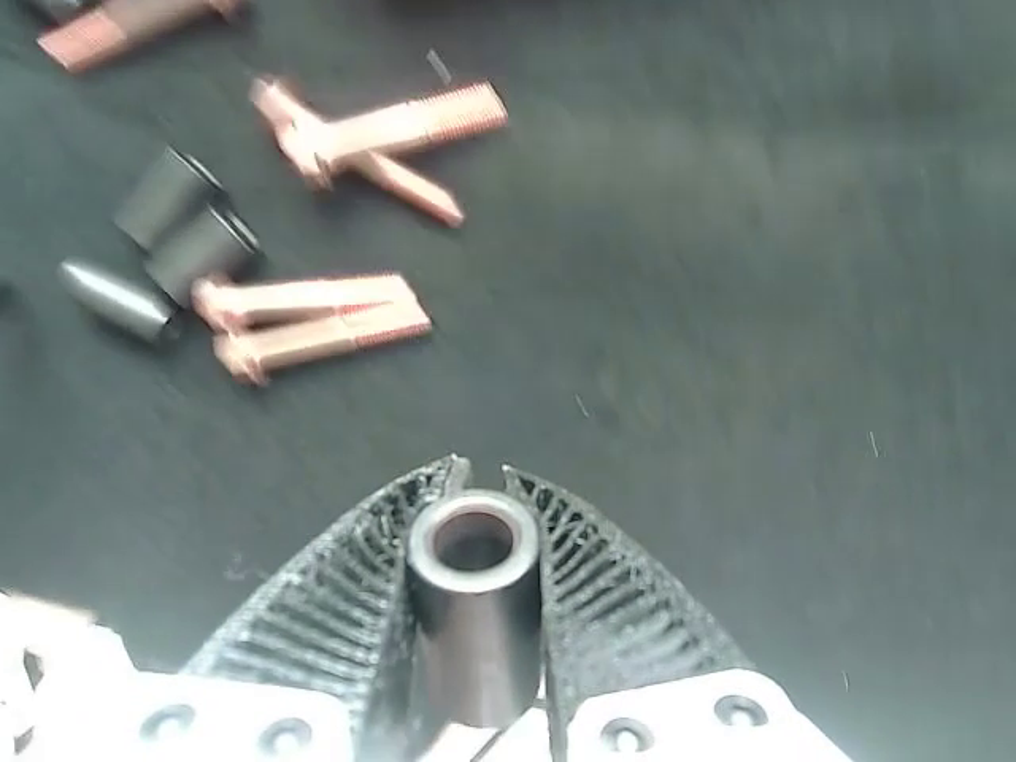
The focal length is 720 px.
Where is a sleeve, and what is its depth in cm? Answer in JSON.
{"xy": [475, 611], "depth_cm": 10.0}
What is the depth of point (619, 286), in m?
0.266
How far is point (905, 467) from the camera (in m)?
0.263
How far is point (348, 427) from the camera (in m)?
0.279
